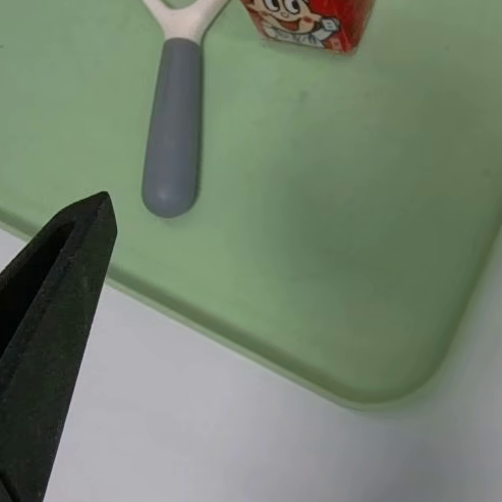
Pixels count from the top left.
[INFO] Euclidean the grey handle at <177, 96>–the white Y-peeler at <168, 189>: 5 cm
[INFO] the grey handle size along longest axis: 9 cm
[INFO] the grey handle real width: 2 cm
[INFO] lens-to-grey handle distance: 30 cm
